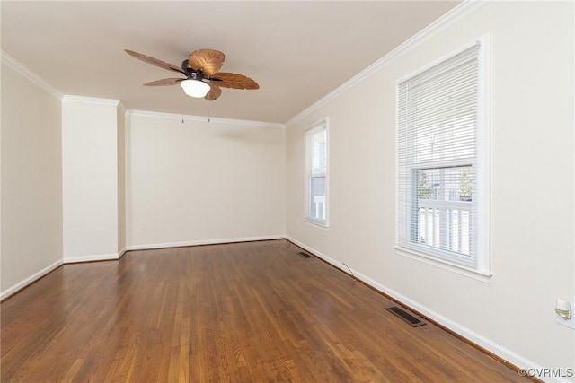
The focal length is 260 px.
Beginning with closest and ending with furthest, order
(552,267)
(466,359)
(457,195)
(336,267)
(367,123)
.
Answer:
(552,267) < (466,359) < (457,195) < (367,123) < (336,267)

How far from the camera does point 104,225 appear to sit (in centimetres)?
405

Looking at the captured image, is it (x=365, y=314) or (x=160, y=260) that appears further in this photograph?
(x=160, y=260)

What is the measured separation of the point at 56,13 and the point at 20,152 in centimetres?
179

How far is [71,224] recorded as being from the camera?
3906 mm

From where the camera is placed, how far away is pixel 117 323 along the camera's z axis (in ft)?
7.29

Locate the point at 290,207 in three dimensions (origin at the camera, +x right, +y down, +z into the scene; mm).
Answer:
(65, 335, 5441)

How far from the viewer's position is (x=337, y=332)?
209 cm

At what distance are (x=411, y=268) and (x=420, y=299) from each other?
0.26 metres

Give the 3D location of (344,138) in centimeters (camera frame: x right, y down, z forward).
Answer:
(77, -71, 354)

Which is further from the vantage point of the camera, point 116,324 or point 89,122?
point 89,122

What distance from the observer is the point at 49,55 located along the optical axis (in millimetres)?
2637

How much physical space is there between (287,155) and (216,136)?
59.1 inches

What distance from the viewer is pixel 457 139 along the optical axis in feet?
6.64

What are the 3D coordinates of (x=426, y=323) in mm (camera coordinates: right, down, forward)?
(1163, 1106, 2203)

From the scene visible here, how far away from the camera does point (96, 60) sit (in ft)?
8.98

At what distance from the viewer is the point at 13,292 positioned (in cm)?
280

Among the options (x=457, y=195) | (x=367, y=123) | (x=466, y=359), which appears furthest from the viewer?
(x=367, y=123)

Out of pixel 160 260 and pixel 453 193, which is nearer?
pixel 453 193

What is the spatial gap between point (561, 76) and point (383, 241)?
1.86m

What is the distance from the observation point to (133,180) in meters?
4.69

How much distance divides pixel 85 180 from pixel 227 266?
2512 mm

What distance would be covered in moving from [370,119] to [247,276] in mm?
2435
